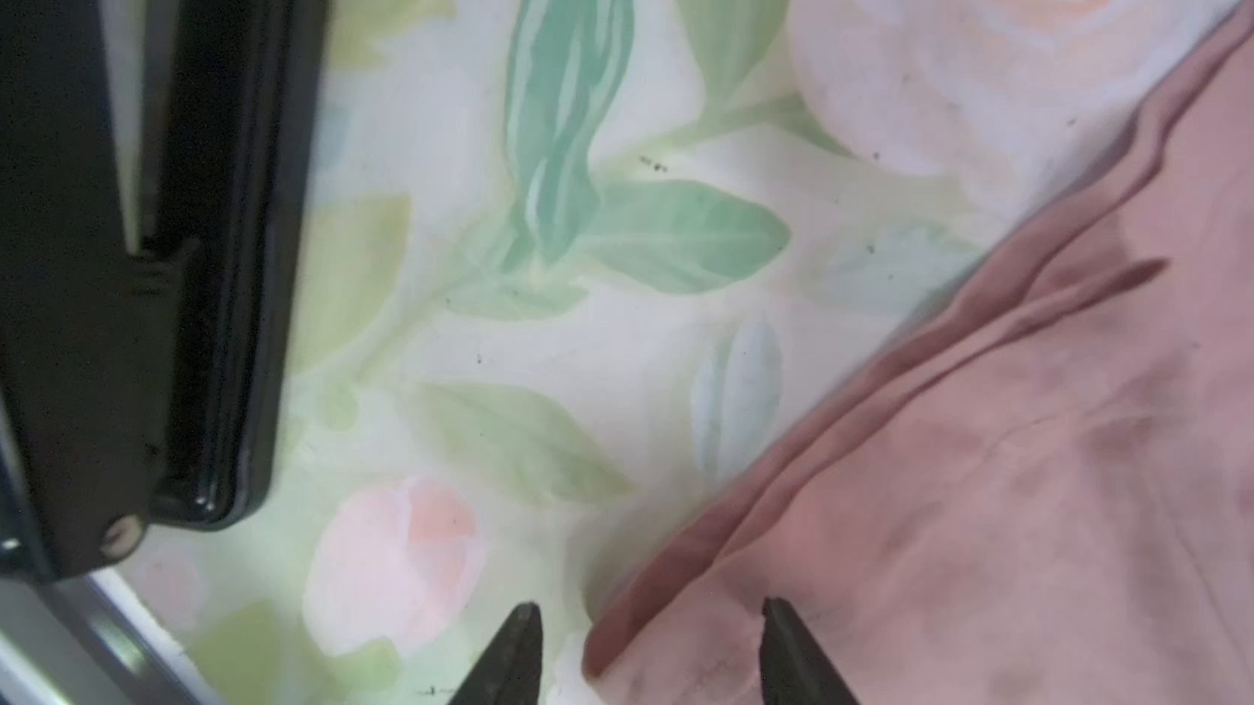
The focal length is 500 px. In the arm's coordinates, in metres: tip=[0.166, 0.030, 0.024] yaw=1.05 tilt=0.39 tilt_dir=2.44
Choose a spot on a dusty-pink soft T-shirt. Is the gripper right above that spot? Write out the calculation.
Dusty-pink soft T-shirt: at (1043, 496)
Where the gripper would land: (644, 595)
Gap right in the image ≈ 0.085 m
Gap up in the image ≈ 0.020 m
Image right, in the arm's axes = (cos(yaw), sin(yaw)) = (cos(1.05), sin(1.05)) = (0.498, 0.867)
Image up, in the arm's axes = (-sin(yaw), cos(yaw)) = (-0.867, 0.498)
Move = gap right × image right + gap up × image up = 0.085 × (0.498, 0.867) + 0.020 × (-0.867, 0.498) = (0.025, 0.084) m
Target = tip + move = (0.166, 0.030) + (0.025, 0.084) = (0.191, 0.114) m
Length of the move = √(0.025² + 0.084²) = 0.088 m
Lined up (within 0.02 m)? 0.088 ≥ 0.02, so no
